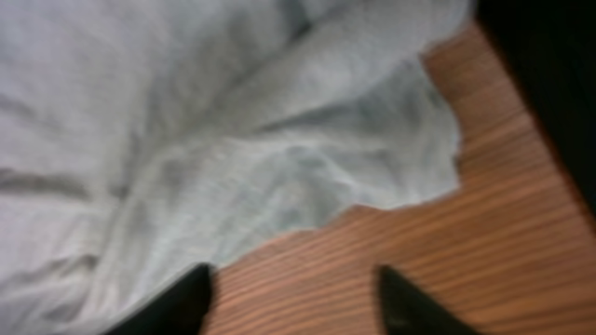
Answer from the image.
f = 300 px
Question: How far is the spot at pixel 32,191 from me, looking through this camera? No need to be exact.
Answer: ~161 millimetres

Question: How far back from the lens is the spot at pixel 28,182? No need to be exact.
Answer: ~158 millimetres

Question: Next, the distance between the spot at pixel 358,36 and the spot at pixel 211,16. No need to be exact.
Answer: ~51 millimetres

